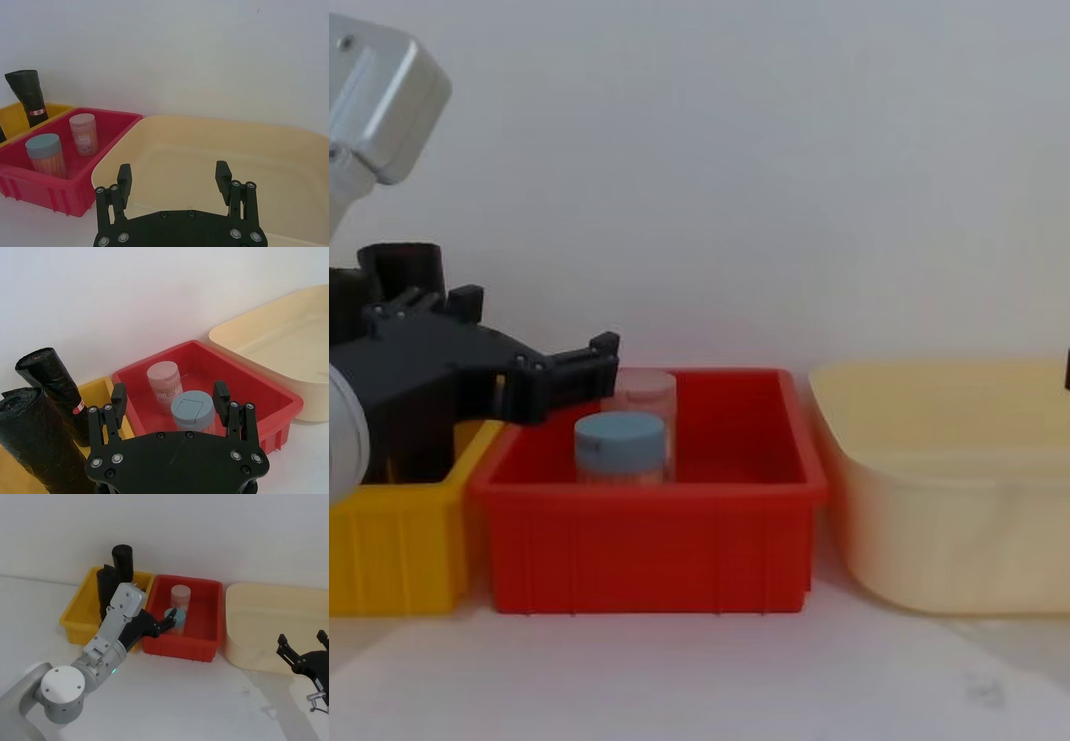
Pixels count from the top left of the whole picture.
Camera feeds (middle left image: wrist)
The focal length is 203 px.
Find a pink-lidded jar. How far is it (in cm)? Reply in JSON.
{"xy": [164, 382], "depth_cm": 31.0}
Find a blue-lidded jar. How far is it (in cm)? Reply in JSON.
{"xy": [191, 410], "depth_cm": 23.2}
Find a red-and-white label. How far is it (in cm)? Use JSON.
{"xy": [79, 407], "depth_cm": 28.3}
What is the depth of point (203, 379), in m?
0.415
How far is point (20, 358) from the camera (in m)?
0.294
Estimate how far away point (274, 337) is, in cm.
50.7
